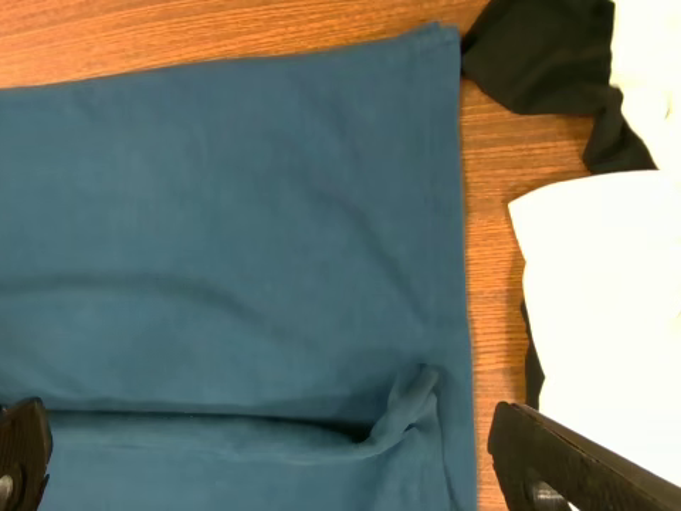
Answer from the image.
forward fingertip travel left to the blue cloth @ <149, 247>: 24 cm
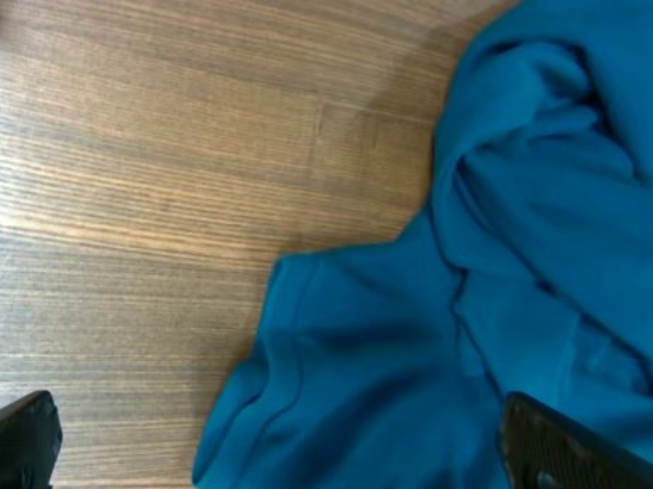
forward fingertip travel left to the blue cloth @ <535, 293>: 17 cm
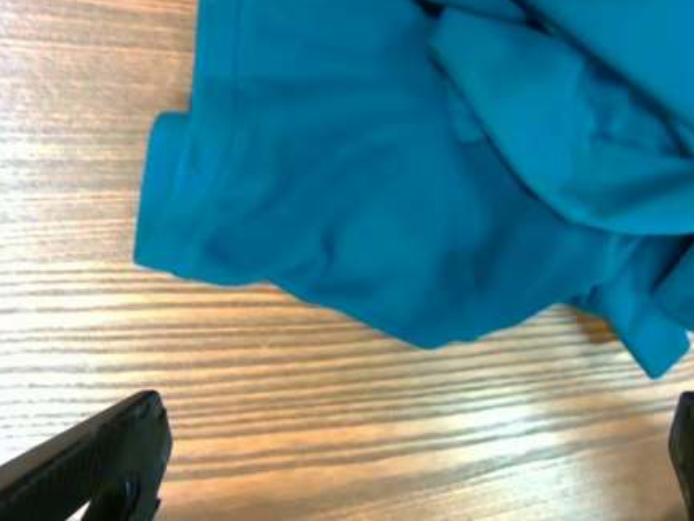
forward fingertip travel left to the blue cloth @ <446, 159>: 21 cm
